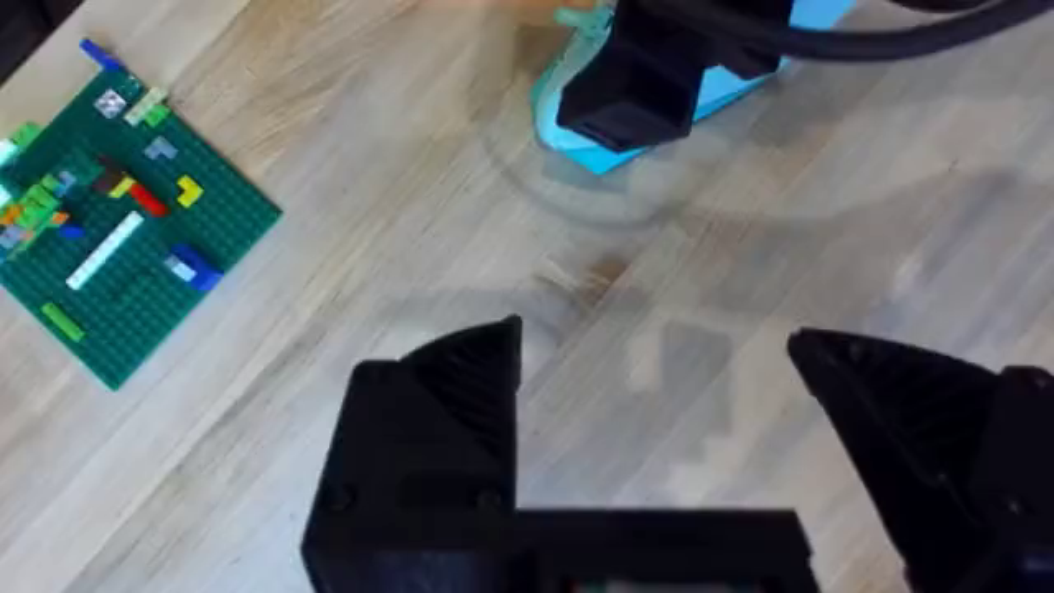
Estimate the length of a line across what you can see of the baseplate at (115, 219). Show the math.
True size ≈ 16.0 cm
Edges: (29, 311), (197, 134)
Size in the image = √((197 - 29)² + (311 - 134)²) = 244 px
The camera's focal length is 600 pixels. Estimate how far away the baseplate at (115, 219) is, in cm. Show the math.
Distance = focal length × true size / size in the image = 600 × 16.0 / 244 = 39.3 cm
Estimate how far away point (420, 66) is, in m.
0.415
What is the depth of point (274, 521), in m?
0.384
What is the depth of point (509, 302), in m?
0.398
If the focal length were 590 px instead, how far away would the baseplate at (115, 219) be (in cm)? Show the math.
Distance = focal length × true size / size in the image = 590 × 16.0 / 244 = 38.7 cm
